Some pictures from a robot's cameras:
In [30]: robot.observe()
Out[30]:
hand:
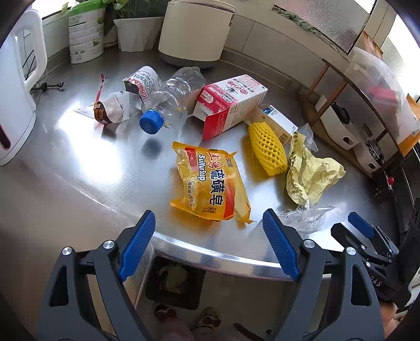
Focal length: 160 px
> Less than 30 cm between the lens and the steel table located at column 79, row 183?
Yes.
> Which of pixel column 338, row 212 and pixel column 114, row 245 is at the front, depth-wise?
It looks like pixel column 114, row 245 is nearer.
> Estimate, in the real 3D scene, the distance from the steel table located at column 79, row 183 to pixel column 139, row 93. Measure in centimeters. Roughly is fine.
Approximately 16 cm.
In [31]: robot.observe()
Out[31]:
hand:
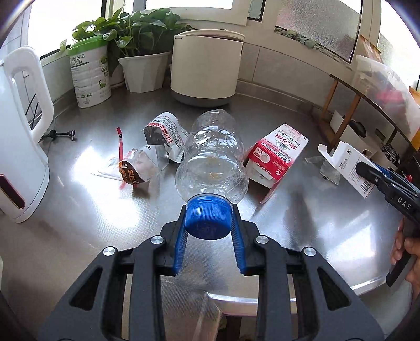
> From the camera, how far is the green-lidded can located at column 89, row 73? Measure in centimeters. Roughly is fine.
30 cm from the camera.
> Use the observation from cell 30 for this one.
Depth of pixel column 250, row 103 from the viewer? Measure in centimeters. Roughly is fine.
25 cm from the camera.
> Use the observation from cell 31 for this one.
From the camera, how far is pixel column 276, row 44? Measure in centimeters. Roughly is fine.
It's about 37 cm away.
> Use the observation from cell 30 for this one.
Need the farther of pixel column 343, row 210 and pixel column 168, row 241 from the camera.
Farther: pixel column 343, row 210
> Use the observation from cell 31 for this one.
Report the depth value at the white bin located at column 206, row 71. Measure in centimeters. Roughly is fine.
Roughly 31 cm.
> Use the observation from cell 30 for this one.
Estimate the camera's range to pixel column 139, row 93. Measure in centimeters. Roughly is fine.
21 cm.
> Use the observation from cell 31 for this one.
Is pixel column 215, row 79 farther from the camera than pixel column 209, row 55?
Yes.
